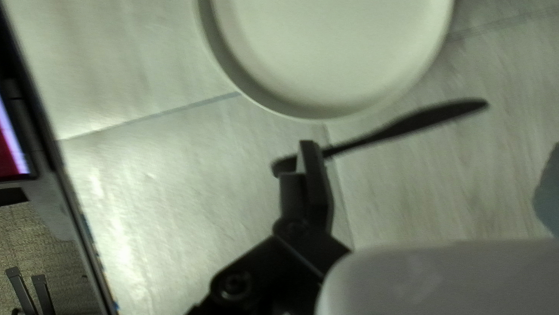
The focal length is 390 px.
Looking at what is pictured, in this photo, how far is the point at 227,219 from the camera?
46.0 centimetres

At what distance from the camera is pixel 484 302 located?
0.073 meters

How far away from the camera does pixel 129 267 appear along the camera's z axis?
0.478 meters

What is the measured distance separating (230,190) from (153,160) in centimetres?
9.6

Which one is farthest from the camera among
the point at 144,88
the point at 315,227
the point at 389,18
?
the point at 144,88

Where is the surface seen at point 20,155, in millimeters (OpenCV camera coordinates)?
(-297, -2, 438)

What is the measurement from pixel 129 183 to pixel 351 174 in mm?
258

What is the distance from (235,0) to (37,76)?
0.783ft

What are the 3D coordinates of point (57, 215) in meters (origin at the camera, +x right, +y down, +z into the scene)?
(-0.276, 0.072, 0.478)

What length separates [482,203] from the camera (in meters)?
0.445

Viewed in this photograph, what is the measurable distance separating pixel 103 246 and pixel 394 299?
47.2cm

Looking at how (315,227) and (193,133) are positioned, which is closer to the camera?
(315,227)

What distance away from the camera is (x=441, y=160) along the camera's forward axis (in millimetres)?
436

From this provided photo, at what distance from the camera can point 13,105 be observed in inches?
17.05

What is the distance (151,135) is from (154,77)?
65 mm

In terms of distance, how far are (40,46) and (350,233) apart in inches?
16.04

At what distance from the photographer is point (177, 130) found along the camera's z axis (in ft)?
1.439

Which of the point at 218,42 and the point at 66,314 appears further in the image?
the point at 66,314

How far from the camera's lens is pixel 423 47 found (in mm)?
397

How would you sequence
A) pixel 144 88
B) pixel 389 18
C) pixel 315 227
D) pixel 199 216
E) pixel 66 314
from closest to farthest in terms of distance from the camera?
pixel 315 227
pixel 389 18
pixel 144 88
pixel 199 216
pixel 66 314

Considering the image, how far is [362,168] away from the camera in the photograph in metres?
0.441

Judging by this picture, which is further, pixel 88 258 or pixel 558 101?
pixel 88 258

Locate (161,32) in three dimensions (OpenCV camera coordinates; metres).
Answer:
(-0.126, -0.134, 0.416)
